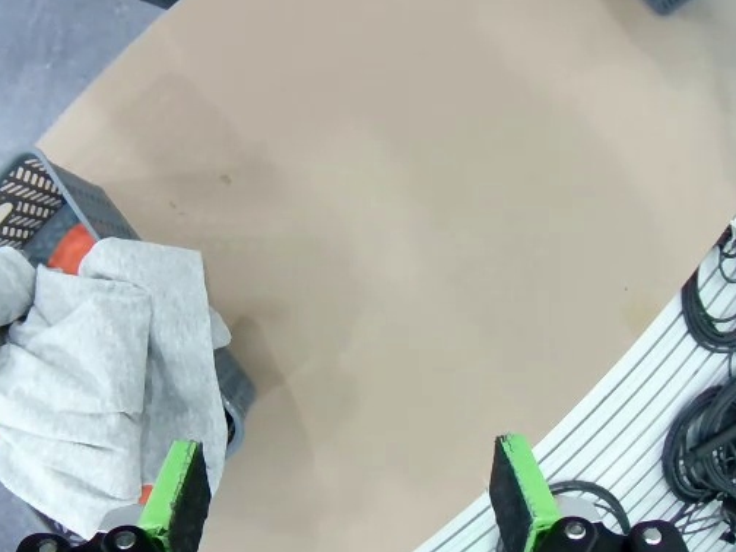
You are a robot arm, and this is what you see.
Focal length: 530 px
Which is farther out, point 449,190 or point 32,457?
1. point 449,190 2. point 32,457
1
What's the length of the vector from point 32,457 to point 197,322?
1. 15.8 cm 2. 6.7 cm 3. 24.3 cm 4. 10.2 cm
1
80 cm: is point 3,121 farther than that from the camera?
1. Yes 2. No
1
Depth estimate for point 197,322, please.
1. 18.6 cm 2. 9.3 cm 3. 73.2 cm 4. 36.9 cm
4
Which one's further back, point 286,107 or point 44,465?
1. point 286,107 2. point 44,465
1
